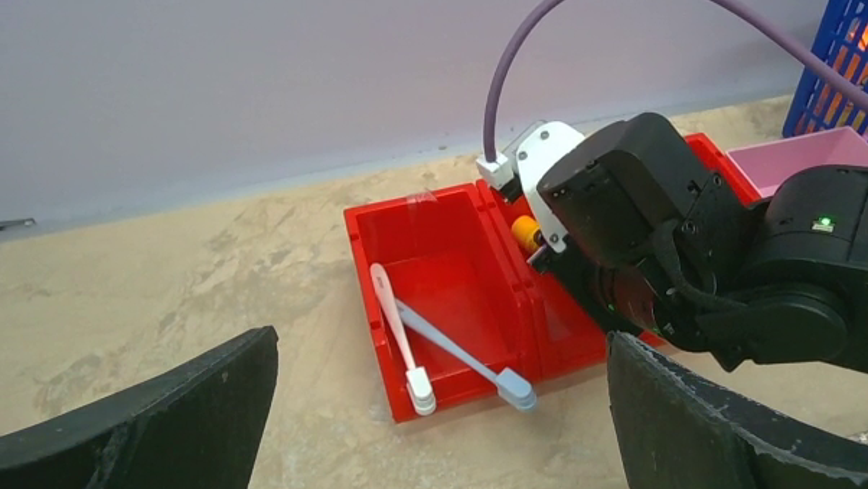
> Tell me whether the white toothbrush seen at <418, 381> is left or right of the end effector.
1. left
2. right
1. left
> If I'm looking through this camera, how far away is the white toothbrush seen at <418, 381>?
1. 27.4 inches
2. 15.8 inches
2. 15.8 inches
